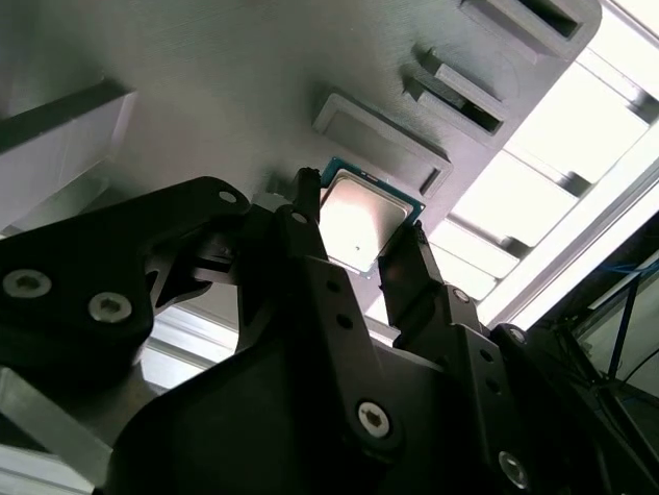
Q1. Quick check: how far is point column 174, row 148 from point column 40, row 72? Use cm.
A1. 5.7 cm

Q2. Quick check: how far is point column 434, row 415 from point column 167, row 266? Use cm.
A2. 6.6 cm

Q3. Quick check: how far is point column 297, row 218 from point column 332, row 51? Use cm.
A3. 8.0 cm

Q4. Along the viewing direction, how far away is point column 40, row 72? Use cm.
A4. 16.0 cm

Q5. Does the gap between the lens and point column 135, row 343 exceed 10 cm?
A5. No

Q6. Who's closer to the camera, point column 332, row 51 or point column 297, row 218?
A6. Point column 297, row 218

